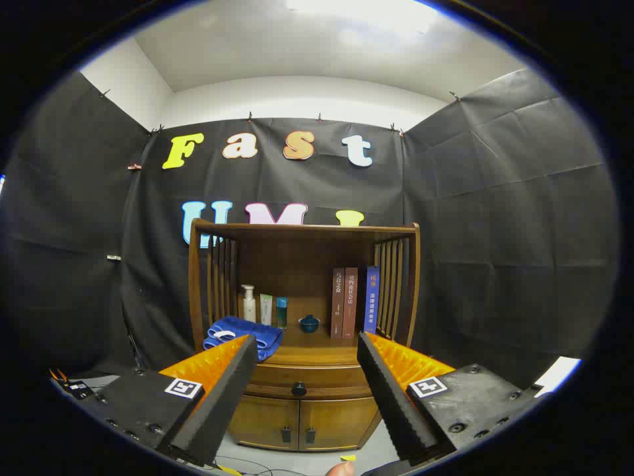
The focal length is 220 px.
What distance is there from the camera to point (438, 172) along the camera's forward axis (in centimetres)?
106.1

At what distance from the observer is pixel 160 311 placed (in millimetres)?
1005

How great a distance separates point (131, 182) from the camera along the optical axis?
1.039 meters

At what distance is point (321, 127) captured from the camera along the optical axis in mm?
1401

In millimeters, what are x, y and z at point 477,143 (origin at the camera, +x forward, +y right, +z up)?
(761, 816, 556)

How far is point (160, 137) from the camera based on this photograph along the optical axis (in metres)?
1.205

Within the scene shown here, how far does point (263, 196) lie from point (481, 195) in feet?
3.832

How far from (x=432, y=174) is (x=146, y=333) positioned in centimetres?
210.8

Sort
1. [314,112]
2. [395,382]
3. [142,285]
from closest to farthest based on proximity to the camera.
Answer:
[395,382] < [142,285] < [314,112]

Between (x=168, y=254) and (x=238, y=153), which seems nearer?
(x=168, y=254)

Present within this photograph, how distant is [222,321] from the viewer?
0.520m

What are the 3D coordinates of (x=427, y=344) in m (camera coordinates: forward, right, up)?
(0.928, 0.610, -0.654)

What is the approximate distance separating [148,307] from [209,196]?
91.1 centimetres

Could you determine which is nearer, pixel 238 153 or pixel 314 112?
pixel 238 153

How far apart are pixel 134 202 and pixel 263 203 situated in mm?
918

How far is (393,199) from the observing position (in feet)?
4.293

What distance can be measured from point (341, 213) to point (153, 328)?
1.471 metres

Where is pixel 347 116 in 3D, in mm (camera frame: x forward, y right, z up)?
(1496, 253, 1144)

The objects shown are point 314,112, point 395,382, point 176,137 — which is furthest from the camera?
point 314,112

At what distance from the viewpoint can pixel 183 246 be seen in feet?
3.505

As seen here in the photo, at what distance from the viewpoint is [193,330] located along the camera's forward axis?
426 mm

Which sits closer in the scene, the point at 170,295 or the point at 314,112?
the point at 170,295

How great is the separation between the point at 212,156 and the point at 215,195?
349 mm
